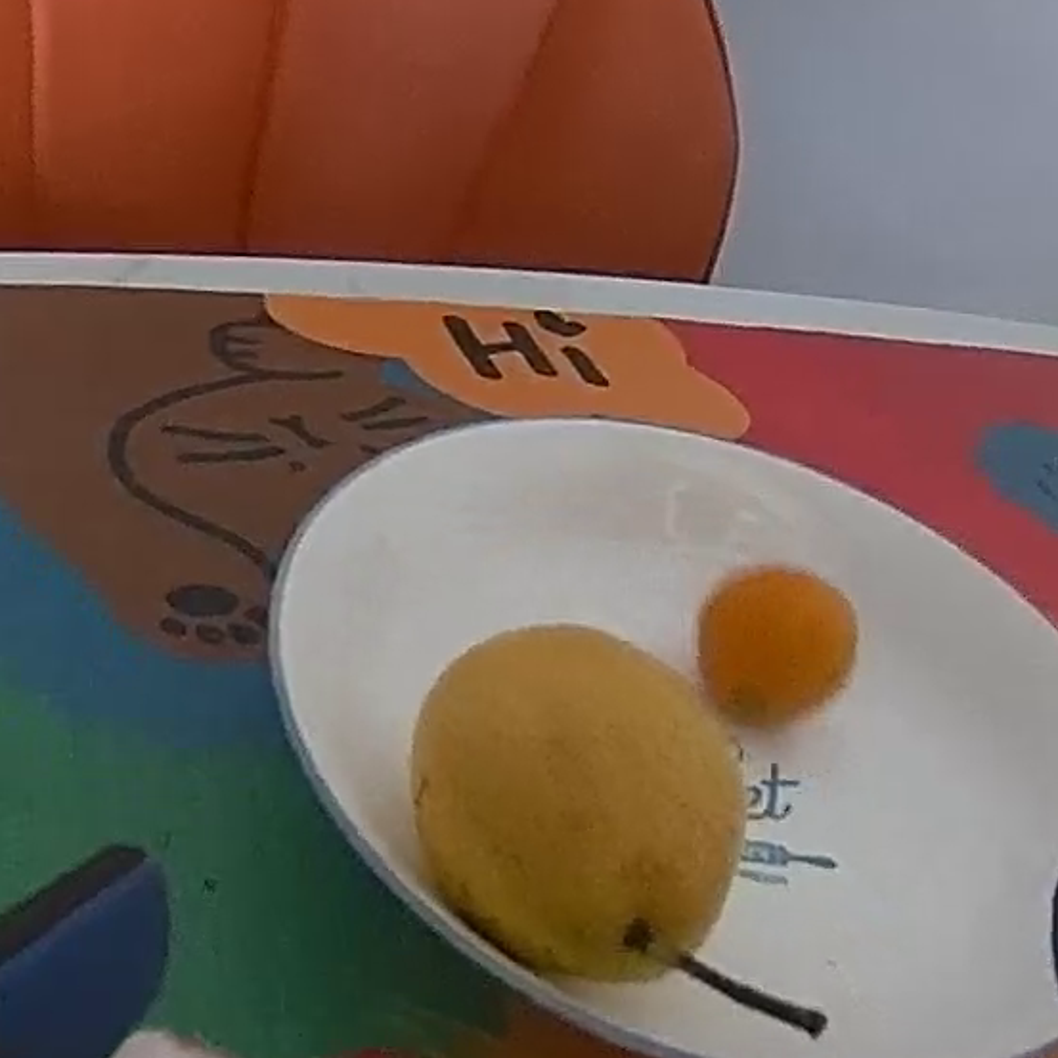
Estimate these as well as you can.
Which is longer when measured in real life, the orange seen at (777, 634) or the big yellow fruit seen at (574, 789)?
the big yellow fruit
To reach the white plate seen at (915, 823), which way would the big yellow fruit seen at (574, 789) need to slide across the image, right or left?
right
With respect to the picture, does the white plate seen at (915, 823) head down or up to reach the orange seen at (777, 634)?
up
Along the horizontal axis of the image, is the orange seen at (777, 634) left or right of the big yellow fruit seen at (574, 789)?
right
